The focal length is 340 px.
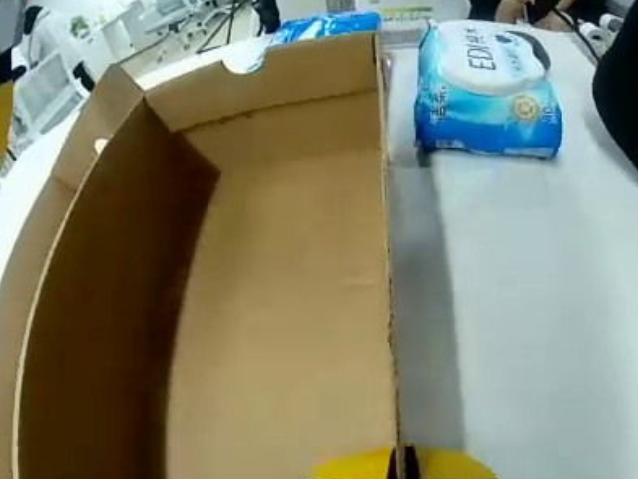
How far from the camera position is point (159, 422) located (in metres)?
0.157

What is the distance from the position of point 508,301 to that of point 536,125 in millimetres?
117

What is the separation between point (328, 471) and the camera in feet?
0.260

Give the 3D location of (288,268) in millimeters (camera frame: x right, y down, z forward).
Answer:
(-17, 16, 187)

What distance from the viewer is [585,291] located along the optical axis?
0.144 m

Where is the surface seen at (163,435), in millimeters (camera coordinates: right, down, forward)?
(-93, 100, 153)

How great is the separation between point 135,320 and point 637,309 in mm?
290

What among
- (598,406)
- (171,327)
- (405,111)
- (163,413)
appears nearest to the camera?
(598,406)

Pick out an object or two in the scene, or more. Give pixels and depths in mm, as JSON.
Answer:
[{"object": "desk", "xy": [556, 356], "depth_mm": 131}]

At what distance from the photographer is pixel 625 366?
115 millimetres

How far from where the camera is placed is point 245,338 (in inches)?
6.75

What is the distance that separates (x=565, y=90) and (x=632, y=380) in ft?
0.914

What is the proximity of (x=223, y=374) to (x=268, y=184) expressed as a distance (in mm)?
123

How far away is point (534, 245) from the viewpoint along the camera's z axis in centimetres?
16.7

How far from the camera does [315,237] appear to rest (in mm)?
194

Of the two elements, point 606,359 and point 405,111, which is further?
point 405,111

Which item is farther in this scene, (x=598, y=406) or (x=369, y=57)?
(x=369, y=57)

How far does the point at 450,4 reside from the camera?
0.998 feet
